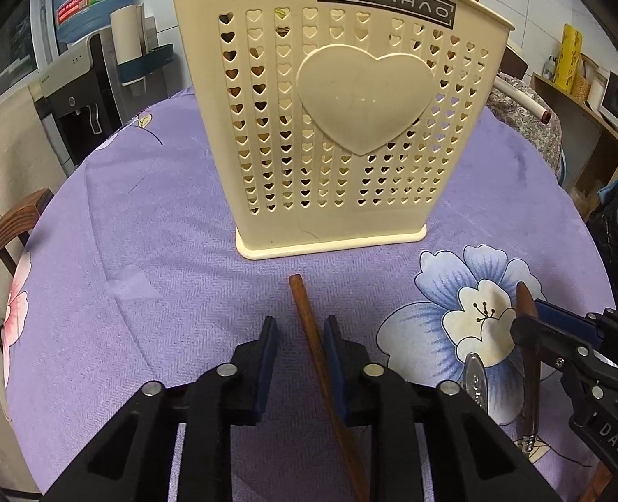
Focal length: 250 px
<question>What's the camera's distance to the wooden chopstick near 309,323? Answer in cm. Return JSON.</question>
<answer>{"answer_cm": 12.8}</answer>
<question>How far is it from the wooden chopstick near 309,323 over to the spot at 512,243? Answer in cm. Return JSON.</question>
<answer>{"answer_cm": 18.7}</answer>
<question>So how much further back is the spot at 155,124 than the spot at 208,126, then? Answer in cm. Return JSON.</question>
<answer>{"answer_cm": 20.0}</answer>
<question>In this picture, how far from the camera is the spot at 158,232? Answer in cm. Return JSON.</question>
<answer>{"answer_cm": 16.7}</answer>
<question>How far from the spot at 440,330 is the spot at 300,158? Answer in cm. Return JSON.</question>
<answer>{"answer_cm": 12.0}</answer>
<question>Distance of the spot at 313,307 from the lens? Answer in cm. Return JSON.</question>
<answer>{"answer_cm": 13.7}</answer>
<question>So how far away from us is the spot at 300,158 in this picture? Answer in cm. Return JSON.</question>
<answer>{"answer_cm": 10.6}</answer>
